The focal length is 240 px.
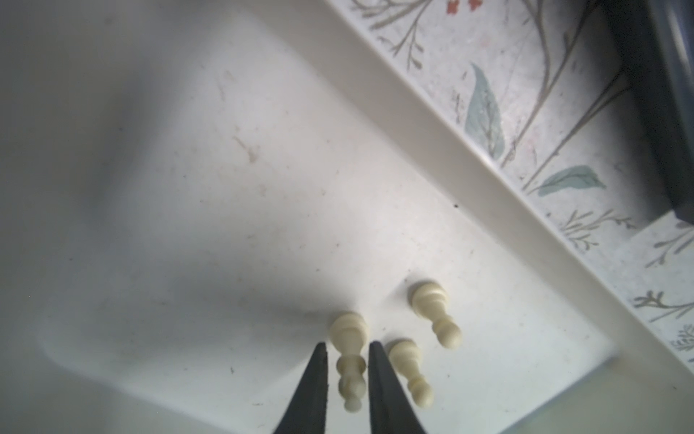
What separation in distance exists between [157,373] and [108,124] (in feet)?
0.35

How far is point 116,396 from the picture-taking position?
0.12 meters

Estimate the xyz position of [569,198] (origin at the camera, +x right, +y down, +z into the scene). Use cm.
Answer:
(8.9, -0.7, 9.7)

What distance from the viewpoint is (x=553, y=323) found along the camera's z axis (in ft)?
0.39

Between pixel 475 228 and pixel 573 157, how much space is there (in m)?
0.04

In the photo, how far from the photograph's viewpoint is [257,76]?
0.07m

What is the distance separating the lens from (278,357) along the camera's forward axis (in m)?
0.12

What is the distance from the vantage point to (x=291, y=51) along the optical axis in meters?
0.07

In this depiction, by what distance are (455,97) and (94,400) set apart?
19.9 cm

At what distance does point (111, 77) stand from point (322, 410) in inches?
4.53

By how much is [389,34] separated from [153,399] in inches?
7.36

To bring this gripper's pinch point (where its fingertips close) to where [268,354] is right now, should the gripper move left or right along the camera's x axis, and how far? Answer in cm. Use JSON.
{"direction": "left", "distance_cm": 3.7}

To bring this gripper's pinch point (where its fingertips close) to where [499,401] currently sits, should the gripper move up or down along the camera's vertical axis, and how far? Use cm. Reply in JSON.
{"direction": "down", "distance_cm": 5.0}

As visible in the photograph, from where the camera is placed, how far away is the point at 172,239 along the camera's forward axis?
92 millimetres

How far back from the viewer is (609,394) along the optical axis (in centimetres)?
13.1

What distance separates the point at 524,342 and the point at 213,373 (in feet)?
0.52

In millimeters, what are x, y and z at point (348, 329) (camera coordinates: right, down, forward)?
(0, 44, 103)

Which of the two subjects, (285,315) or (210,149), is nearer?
(210,149)

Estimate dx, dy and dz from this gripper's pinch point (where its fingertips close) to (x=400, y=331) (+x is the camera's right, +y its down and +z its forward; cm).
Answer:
(2.6, -0.1, 2.1)

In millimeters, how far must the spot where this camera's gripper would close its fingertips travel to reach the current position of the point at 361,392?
14

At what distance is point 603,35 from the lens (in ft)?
0.25

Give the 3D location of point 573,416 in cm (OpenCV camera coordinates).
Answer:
(12.8, 10.5, 13.7)

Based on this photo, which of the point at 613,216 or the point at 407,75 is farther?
the point at 613,216

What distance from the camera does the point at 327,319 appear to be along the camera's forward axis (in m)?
0.11
